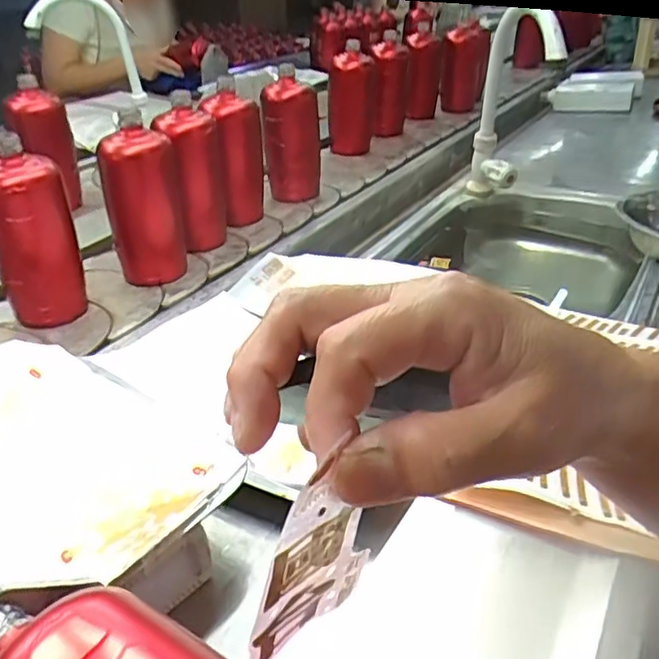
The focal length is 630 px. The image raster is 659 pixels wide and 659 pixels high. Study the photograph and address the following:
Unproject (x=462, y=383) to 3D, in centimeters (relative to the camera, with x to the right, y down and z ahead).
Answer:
(3.9, 1.6, 18.3)

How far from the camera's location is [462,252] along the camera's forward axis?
3.416 feet

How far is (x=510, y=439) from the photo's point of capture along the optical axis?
0.562ft

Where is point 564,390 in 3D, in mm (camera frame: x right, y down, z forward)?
(68, 18, 180)

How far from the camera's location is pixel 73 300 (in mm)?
682

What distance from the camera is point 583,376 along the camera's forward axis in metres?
0.185

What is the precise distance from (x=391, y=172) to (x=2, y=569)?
95.6cm

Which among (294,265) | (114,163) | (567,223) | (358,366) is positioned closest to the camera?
(358,366)

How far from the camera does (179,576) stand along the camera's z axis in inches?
15.65

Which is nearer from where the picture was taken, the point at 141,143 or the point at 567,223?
the point at 141,143

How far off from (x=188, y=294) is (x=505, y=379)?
57.5 cm

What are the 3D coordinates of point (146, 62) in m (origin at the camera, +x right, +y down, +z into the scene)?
(-0.566, -0.824, 1.935)

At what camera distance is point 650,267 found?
0.733 metres

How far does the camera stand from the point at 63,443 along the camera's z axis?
0.458m

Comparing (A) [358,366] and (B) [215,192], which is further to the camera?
(B) [215,192]

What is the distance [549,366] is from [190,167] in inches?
27.00

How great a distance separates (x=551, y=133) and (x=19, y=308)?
1330 millimetres

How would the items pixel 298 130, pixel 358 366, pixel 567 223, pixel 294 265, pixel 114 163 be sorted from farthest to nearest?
1. pixel 567 223
2. pixel 298 130
3. pixel 294 265
4. pixel 114 163
5. pixel 358 366

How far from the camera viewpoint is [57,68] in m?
2.017

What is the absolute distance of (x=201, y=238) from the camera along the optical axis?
0.847 m

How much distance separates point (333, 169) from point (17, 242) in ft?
1.917

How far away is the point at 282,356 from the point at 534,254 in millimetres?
803

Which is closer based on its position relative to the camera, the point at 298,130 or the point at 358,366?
the point at 358,366
